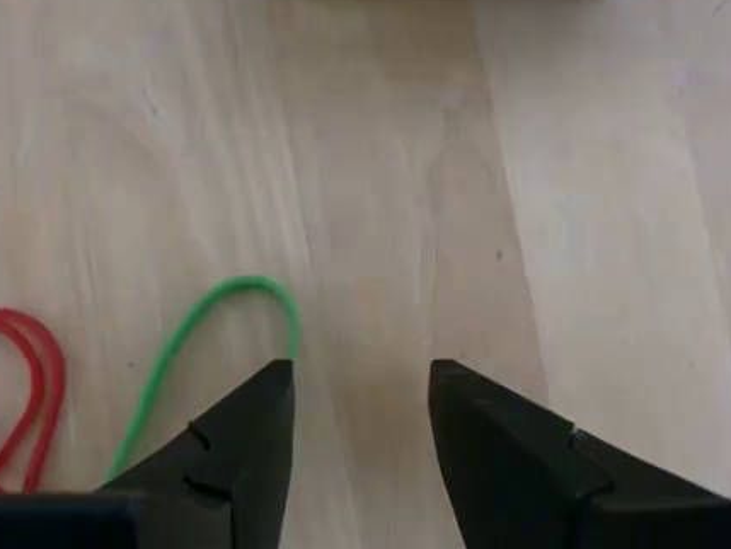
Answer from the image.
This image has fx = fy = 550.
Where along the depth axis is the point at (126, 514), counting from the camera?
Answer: 33 millimeters
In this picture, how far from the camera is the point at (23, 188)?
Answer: 111 millimeters
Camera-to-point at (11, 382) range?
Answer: 107 millimeters
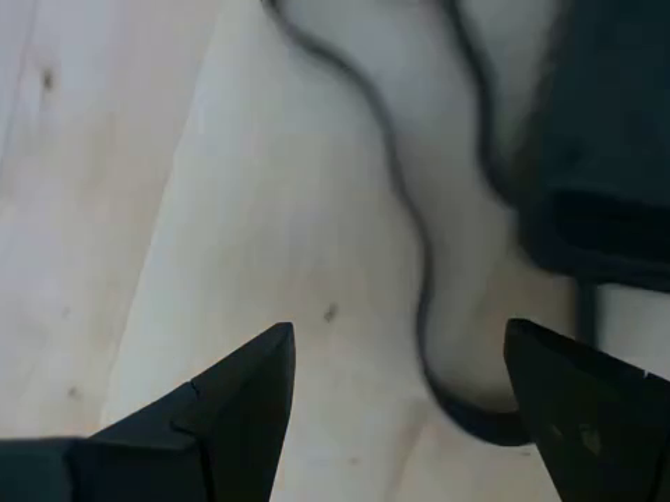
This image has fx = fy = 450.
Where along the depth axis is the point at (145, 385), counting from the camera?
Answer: 129 millimeters
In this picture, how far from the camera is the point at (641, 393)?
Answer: 64 millimeters
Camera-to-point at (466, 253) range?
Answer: 117 millimeters
